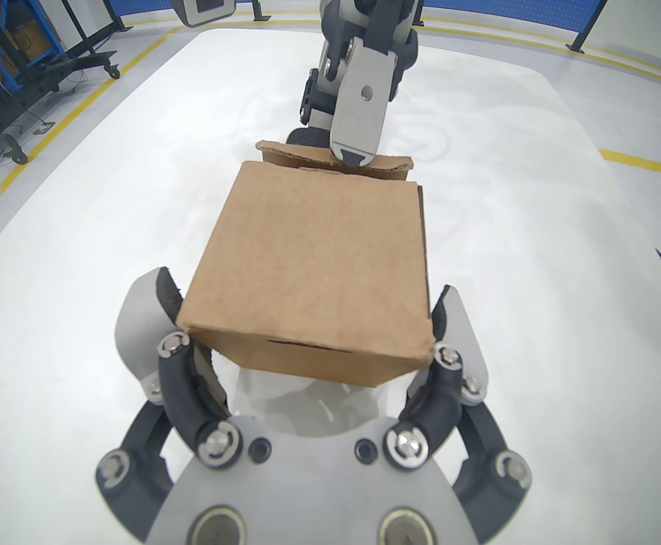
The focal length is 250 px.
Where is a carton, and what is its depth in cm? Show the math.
Location: (311, 277)
Opposite edges: (204, 251), (427, 276)
Span in the image = sqrt((427 - 204)**2 + (276 - 251)**2) = 224 px
Actual span ~ 8.2 cm
Depth = focal length * actual span / span in the image = 250 * 8.2 / 224 = 9.2 cm
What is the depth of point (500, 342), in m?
0.157
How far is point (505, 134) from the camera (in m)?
0.274
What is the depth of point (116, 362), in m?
0.145
